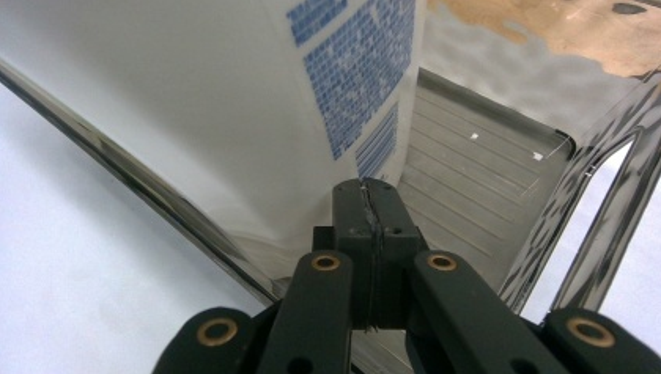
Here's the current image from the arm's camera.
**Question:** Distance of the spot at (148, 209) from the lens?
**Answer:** 187 mm

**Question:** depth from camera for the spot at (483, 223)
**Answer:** 164 mm

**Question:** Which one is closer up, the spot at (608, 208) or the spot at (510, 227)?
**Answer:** The spot at (608, 208)

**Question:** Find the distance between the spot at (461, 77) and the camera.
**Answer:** 192 mm

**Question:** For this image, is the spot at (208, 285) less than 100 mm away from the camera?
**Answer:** No

